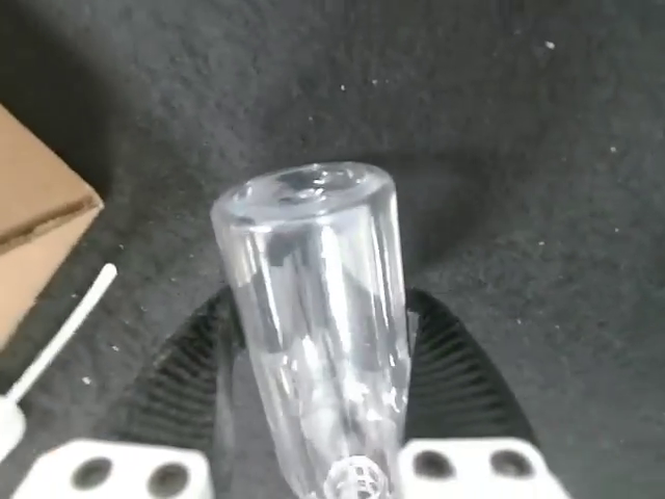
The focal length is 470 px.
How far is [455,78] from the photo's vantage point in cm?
11.5

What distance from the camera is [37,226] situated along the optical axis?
0.119 meters

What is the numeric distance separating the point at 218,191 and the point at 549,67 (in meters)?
0.093

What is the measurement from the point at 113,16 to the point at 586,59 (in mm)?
119

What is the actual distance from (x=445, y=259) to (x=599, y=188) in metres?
0.042

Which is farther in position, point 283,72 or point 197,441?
point 283,72

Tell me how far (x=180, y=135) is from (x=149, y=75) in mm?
18

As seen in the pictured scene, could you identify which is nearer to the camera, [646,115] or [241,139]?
[646,115]

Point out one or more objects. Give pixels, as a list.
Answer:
- bottle (311,239)

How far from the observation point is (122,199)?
0.148m

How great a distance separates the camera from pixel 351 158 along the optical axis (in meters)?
0.128

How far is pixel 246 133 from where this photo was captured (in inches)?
5.18

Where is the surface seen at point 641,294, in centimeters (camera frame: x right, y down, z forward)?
(8.4, 1.3, 12.6)

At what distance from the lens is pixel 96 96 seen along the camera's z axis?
13.7 cm

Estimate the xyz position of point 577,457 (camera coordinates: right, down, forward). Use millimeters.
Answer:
(79, 67, 148)

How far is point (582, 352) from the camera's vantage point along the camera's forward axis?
0.135m

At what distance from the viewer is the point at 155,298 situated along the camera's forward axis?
16.1 cm

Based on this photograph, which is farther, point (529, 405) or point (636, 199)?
point (529, 405)
